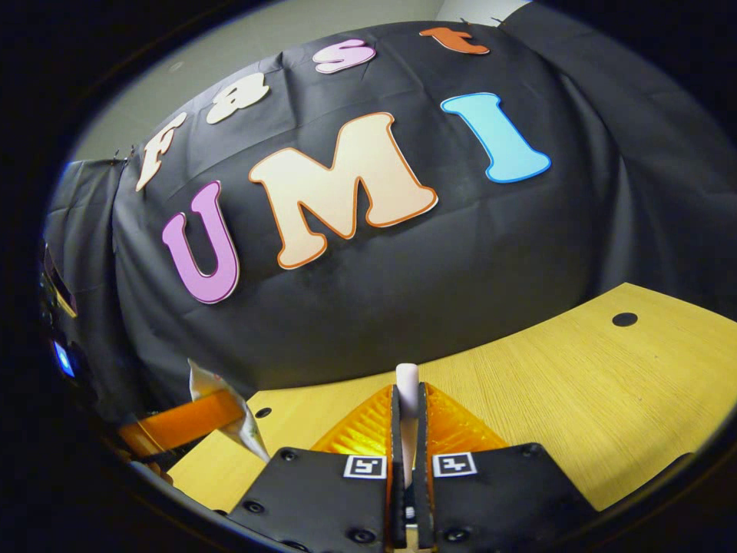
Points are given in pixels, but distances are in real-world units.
Between pixel <254, 384> and pixel <289, 390>, the distance is 0.131 meters.
Of pixel <432, 215> and pixel <289, 390>, the one nearer the lens is pixel <432, 215>.
Seen from the camera, pixel <556, 230> lies at a depth of 0.393 meters.
In this image, the depth of pixel <328, 216> is roughly 0.492 meters.
Along the camera's viewing axis, pixel <520, 337> is 0.390 meters out.
Pixel <381, 120> has a depth from the camera of 0.456 meters.
